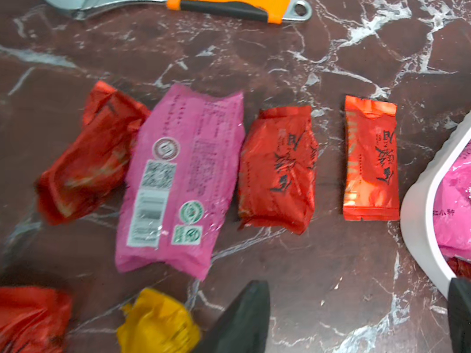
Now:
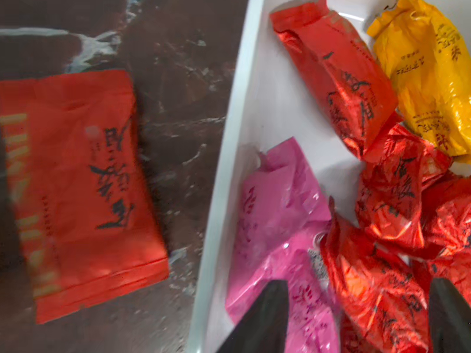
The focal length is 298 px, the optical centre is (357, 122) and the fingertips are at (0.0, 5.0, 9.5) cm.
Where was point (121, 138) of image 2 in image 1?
[391, 137]
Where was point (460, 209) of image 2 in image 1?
out of view
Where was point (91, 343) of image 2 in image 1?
[349, 245]
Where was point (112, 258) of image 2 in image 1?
[381, 197]
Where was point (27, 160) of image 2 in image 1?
[355, 135]
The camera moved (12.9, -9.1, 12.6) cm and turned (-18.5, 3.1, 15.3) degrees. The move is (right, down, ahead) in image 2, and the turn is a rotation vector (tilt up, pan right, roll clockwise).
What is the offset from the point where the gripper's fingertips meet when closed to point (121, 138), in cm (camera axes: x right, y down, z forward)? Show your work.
Same point in image 1: (391, 137)
Lens distortion: small
Corrected for the turn = (391, 137) rotated by (18.5, -3.1, -15.3) degrees = (366, 32)
Disparity in x = 366 - 121 = 245 px
Pixels from centre = 366 - 357 = 9 px
Depth = (focal length · move right - pixels from centre · move ahead) / disparity = (298 · 12.9 - 9 · 12.6) / 245 = (3844.2 - 113.4) / 245 = 3730.8 / 245 = 15.2 cm
Right of the camera = (x - centre x) · depth / focal length = (121 - 357) · 15.2 / 298 = -12.0 cm
Down from the camera = (y - centre y) · depth / focal length = (138 - 122) · 15.2 / 298 = 0.8 cm
From the fingertips = (right, down, depth) - fingertips = (-12.0, 0.8, 15.2) - (0.0, 5.0, 9.5) = (-12.0, -4.2, 5.7) cm
If I closed now, would that point be between the fingertips? no
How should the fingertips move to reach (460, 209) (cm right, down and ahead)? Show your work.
Same point in image 1: out of view, so can't triangulate
Depth by eye ≈ 16.8 cm
Right of the camera ≈ 5.8 cm
Down from the camera ≈ 4.6 cm
From the fingertips = (right, down, depth) - fingertips = (5.8, 4.6, 16.8) - (0.0, 5.0, 9.5) = (5.8, -0.4, 7.3) cm
If I closed now, would that point be between the fingertips? no
